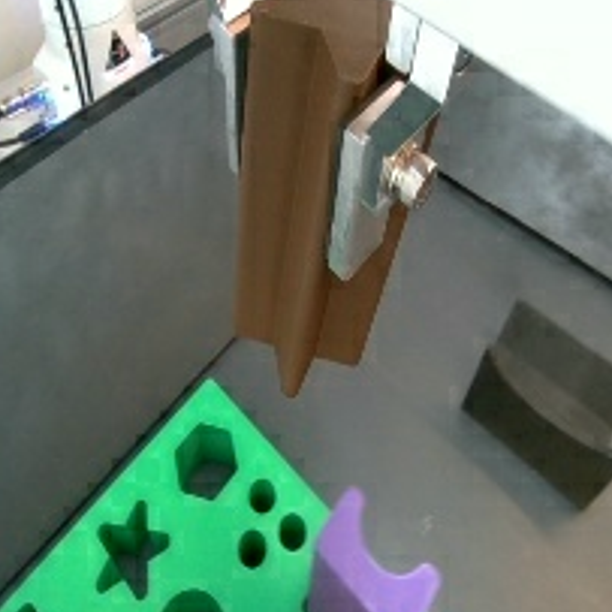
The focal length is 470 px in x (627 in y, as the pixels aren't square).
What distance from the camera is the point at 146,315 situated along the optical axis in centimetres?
44.4

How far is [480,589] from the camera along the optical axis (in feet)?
1.308

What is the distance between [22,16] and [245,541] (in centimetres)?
83.0

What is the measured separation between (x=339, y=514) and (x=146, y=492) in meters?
0.179

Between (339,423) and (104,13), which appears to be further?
(104,13)

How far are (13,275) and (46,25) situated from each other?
1.030 feet

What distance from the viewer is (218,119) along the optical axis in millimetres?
494

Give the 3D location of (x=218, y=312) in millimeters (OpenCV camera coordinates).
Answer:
(-92, 5, 491)

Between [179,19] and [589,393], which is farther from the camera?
[179,19]

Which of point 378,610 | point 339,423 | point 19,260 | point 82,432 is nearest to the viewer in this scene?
point 378,610

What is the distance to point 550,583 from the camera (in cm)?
40.4

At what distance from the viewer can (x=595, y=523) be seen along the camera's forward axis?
1.416ft

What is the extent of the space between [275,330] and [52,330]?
0.298 meters

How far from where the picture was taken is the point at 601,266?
56.9 centimetres

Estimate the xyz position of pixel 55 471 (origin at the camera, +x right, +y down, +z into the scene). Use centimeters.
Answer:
(-21.6, 10.8, 39.4)

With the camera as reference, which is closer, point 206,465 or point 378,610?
point 378,610

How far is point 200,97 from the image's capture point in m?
0.482

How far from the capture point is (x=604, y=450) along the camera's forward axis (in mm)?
394

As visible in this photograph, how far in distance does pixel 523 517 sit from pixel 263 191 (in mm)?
385

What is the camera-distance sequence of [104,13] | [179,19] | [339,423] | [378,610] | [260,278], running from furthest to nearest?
[179,19]
[104,13]
[339,423]
[378,610]
[260,278]

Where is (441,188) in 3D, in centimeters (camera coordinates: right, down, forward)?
(18.2, -11.9, 64.9)

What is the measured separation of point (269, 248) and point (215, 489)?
0.304m

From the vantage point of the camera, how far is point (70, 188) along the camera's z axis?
405 mm
